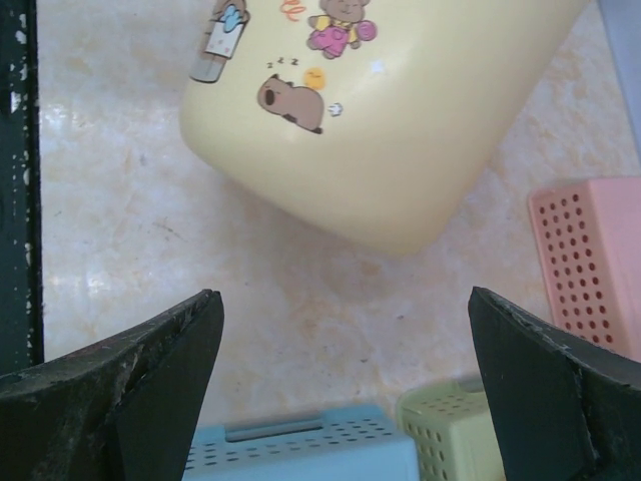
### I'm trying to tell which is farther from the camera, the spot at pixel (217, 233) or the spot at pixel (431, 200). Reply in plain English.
Of the spot at pixel (217, 233) and the spot at pixel (431, 200), the one farther from the camera is the spot at pixel (217, 233).

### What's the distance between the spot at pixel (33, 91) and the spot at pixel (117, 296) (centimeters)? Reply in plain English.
The actual distance between the spot at pixel (33, 91) and the spot at pixel (117, 296) is close to 18.9 centimeters.

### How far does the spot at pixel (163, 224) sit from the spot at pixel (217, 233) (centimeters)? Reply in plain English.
In the real scene, the spot at pixel (217, 233) and the spot at pixel (163, 224) are separated by 4.6 centimeters, point to point.

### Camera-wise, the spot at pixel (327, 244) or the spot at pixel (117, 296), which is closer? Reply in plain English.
Looking at the spot at pixel (327, 244) and the spot at pixel (117, 296), the camera sits closer to the spot at pixel (117, 296).

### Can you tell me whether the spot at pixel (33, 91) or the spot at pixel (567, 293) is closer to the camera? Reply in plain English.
Comparing the spot at pixel (33, 91) and the spot at pixel (567, 293), the smaller distance from the camera belongs to the spot at pixel (33, 91).

